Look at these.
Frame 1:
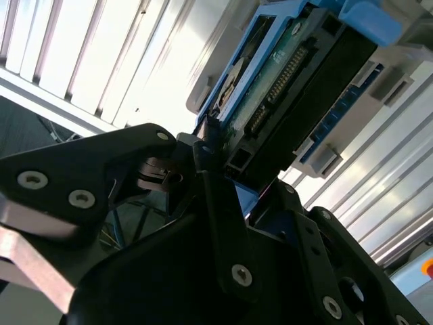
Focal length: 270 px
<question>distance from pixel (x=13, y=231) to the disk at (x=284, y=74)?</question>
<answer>The distance is about 9.9cm.</answer>
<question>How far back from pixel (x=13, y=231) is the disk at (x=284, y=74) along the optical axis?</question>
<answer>That's about 3.9cm.</answer>
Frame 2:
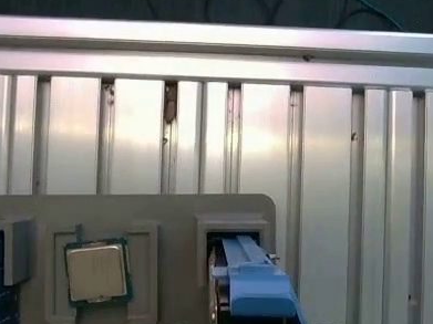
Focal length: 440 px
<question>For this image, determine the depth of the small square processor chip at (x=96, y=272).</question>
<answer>Looks like 25.0cm.</answer>
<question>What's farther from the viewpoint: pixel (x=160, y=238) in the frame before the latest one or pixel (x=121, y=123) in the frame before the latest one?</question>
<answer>Pixel (x=121, y=123) in the frame before the latest one is further.</answer>
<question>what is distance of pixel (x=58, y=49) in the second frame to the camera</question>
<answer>That's 28.1cm.</answer>
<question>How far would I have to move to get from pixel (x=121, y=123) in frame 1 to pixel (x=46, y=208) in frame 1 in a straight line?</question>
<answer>Roughly 30.2cm.</answer>
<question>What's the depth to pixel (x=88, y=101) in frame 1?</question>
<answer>About 33.4cm from the camera.</answer>
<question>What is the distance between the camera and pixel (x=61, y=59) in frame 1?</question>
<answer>The depth is 31.1cm.</answer>
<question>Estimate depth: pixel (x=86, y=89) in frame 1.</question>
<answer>32.7cm or so.</answer>
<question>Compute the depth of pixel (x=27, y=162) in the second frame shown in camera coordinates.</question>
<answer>Estimated at 27.4cm.</answer>
